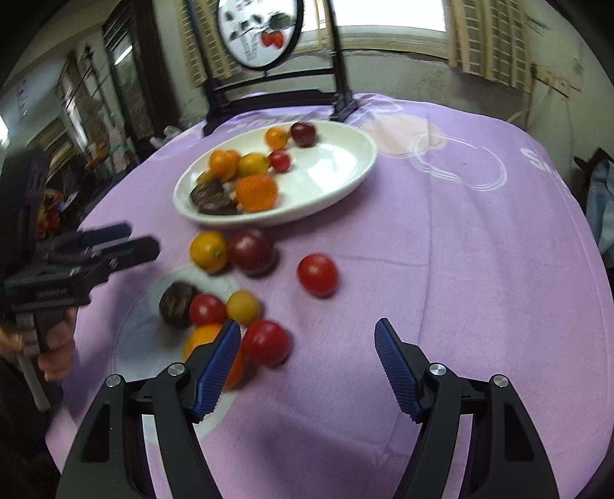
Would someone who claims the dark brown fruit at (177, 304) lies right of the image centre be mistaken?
Yes

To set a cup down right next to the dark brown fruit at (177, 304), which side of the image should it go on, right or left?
Left

